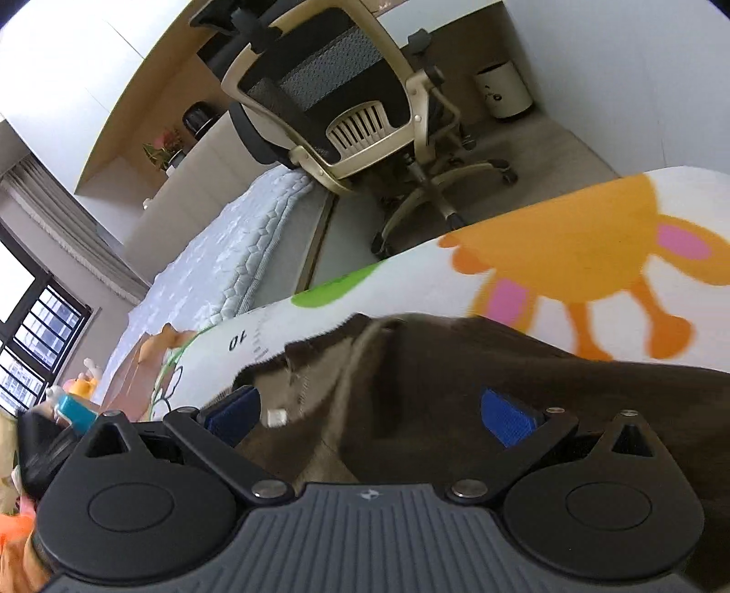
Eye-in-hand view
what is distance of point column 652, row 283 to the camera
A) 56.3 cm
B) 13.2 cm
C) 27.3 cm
B)
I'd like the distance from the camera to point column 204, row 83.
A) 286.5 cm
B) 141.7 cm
B)
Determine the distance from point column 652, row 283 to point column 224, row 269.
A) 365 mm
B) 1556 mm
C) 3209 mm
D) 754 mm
D)
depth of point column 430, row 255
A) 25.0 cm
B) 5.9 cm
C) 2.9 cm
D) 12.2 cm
A)
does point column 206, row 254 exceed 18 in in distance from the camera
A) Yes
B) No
A)
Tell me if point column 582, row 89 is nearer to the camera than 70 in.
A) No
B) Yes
B)
